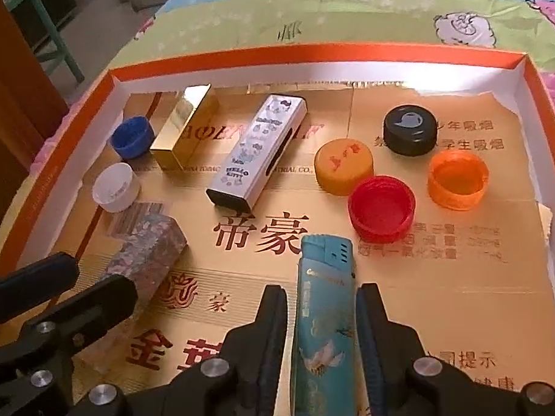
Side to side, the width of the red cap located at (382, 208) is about 30 mm.
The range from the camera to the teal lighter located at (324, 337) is 128 mm.
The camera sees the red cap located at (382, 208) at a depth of 170 mm.
